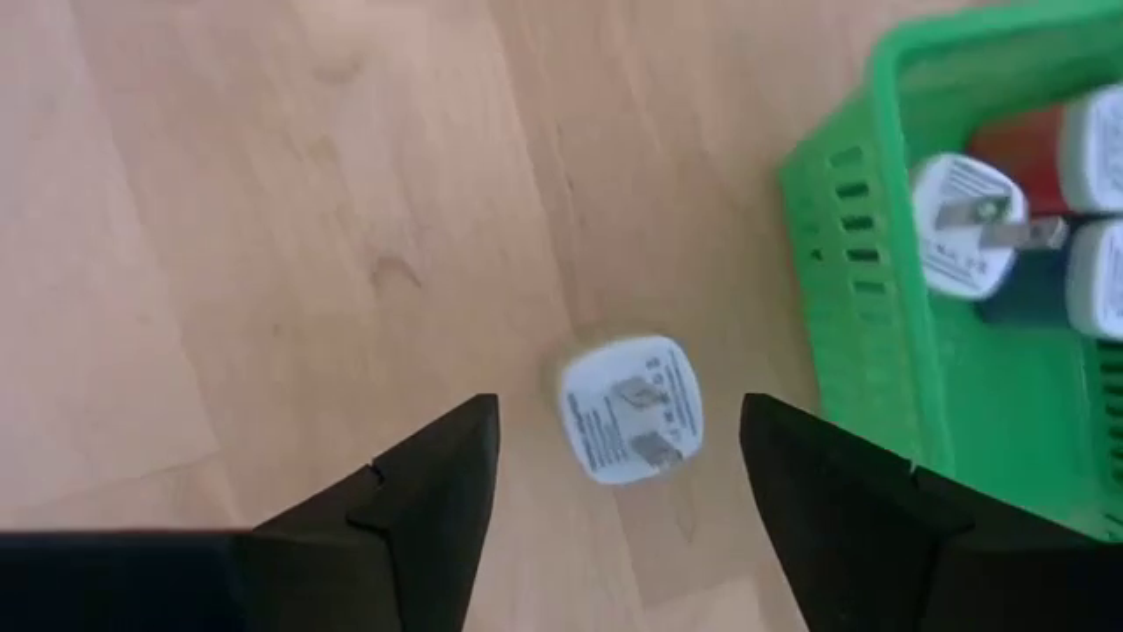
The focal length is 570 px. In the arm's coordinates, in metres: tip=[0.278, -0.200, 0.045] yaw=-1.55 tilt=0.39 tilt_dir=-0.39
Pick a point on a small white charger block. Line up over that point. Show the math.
Small white charger block: at (630, 408)
Where the gripper would land: (605, 406)
Error right in the picture ≈ 0.006 m
Error up in the picture ≈ 0.000 m
Picture right, in the arm's axes = (cos(yaw), sin(yaw)) = (cos(-1.55), sin(-1.55)) = (0.021, -1.000)
Picture up, in the arm's axes = (-sin(yaw), cos(yaw)) = (1.000, 0.021)
Move = error right × picture right + error up × picture up = 0.006 × (0.021, -1.000) + 0.000 × (1.000, 0.021) = (0.000, -0.006) m
Goal = tip + move = (0.278, -0.200) + (0.000, -0.006) = (0.278, -0.206) m
Distance to move = √(0.000² + (-0.006)²) = 0.006 m
Lined up already (within 0.02 m)? 0.006 < 0.02, so yes
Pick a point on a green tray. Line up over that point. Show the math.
Green tray: at (878, 264)
Where the gripper would land: (605, 406)
Error right in the picture ≈ 0.054 m
Error up in the picture ≈ 0.030 m
Picture right, in the arm's axes = (cos(yaw), sin(yaw)) = (cos(-1.55), sin(-1.55)) = (0.021, -1.000)
Picture up, in the arm's axes = (-sin(yaw), cos(yaw)) = (1.000, 0.021)
Move = error right × picture right + error up × picture up = 0.054 × (0.021, -1.000) + 0.030 × (1.000, 0.021) = (0.031, -0.053) m
Goal = tip + move = (0.278, -0.200) + (0.031, -0.053) = (0.309, -0.253) m
Distance to move = √(0.031² + (-0.053)²) = 0.061 m
Lined up already (within 0.02 m)? 0.061 ≥ 0.02, so no
